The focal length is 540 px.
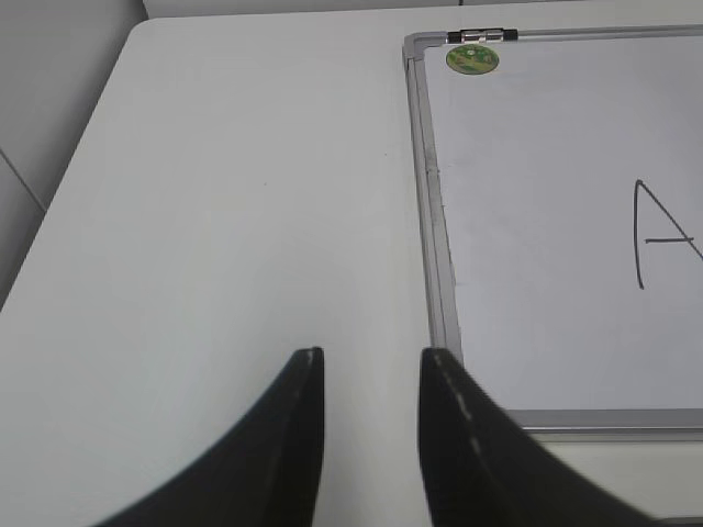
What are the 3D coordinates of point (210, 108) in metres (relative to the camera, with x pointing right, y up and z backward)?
(-0.150, 0.146, -0.576)

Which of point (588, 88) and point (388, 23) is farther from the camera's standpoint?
point (388, 23)

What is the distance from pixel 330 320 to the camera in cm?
40.5

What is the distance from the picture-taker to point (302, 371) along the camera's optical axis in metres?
0.105

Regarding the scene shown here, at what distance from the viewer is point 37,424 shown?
14.33 inches

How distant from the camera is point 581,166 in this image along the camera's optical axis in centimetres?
49.1

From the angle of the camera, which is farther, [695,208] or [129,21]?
[129,21]

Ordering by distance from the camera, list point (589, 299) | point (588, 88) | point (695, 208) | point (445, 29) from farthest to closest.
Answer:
point (445, 29) → point (588, 88) → point (695, 208) → point (589, 299)

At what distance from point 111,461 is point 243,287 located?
0.148m

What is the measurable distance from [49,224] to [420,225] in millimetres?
325

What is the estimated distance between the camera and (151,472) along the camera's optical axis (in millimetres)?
341

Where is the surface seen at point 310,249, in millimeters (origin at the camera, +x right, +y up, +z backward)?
(-34, -3, -448)

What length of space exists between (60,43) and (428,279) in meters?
0.455

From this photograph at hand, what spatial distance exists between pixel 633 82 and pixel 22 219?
0.612 meters

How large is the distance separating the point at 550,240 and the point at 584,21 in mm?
351

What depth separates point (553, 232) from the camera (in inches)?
17.51

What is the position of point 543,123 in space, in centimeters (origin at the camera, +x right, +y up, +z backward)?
(18.7, 11.9, -53.1)

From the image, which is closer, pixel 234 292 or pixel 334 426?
pixel 334 426

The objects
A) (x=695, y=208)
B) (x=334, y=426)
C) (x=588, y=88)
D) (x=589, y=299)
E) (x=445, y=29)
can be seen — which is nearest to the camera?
(x=334, y=426)

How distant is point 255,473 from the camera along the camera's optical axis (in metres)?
0.073

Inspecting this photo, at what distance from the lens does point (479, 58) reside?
60.6 cm

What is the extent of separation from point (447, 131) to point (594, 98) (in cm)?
15.7

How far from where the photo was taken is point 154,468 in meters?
0.343
